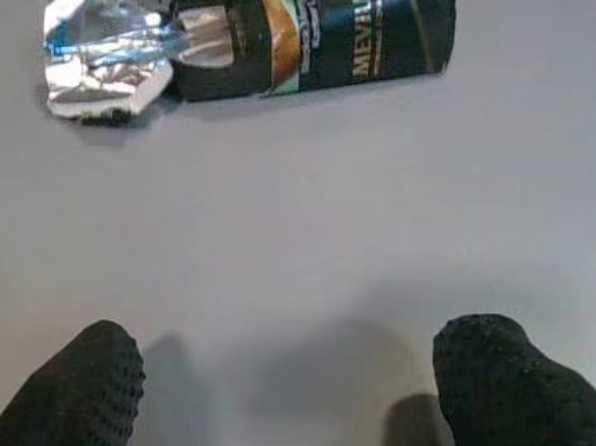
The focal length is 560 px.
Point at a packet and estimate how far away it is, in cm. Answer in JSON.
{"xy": [248, 36], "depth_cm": 16.1}
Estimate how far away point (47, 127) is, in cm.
17.5
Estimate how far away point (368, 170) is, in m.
0.147
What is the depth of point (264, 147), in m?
0.159
